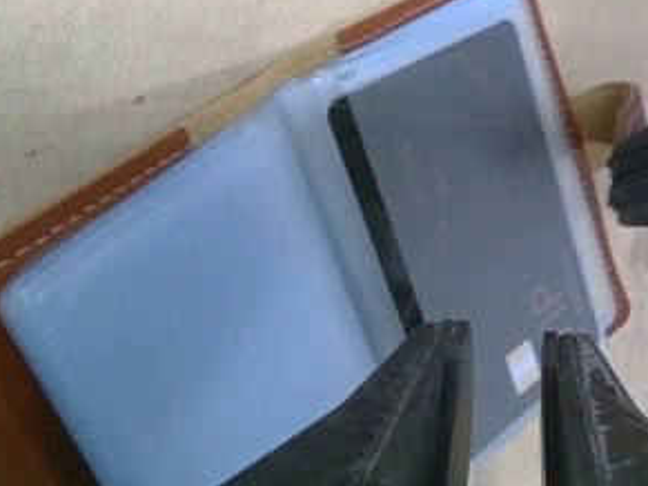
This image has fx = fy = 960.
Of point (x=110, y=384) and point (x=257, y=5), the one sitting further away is point (x=257, y=5).
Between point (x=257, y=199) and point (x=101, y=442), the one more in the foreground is point (x=101, y=442).
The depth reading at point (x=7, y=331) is 0.137 meters.
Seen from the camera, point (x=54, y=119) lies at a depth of 0.166 meters.
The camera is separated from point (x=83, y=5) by 0.166 meters.
